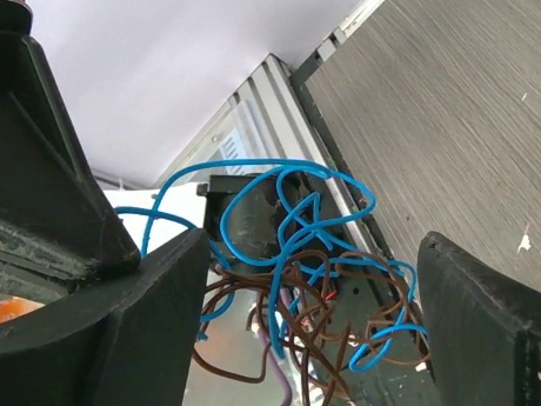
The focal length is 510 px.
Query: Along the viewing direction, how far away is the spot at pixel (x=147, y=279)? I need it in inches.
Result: 4.2 in
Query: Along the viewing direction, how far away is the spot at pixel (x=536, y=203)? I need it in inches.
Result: 14.2 in
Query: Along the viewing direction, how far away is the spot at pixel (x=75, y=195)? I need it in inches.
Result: 4.6 in
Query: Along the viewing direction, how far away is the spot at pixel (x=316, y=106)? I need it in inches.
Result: 23.3 in
